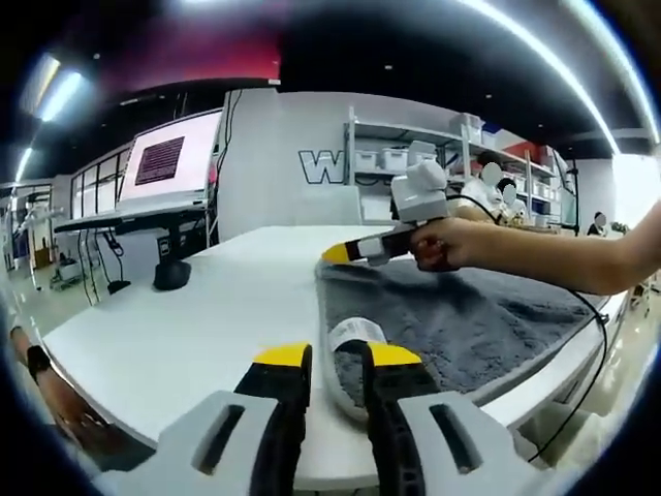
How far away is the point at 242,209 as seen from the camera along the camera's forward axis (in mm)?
2576

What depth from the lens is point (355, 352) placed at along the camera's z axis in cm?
14.7

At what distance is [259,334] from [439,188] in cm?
25.7

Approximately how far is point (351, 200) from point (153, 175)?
114.9 centimetres

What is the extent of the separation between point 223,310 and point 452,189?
3.457m

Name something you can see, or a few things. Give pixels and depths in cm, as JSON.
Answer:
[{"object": "white table", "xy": [186, 320], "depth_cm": 18.3}, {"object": "grey towel", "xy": [465, 320], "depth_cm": 17.8}]

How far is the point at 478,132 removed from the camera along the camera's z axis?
2314 millimetres

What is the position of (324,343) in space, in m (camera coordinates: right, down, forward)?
(-0.008, 0.077, 0.165)

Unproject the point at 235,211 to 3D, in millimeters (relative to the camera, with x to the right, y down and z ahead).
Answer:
(-1252, -466, 2564)

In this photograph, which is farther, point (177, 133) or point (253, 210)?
point (253, 210)

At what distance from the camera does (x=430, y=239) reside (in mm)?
251

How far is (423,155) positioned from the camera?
2.260 meters

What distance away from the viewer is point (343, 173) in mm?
2831

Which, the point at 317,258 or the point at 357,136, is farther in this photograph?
the point at 357,136

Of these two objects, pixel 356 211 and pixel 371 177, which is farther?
pixel 371 177

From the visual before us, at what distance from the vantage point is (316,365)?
142 mm

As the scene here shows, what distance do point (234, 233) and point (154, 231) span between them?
115.0 cm

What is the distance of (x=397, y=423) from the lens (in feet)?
0.163
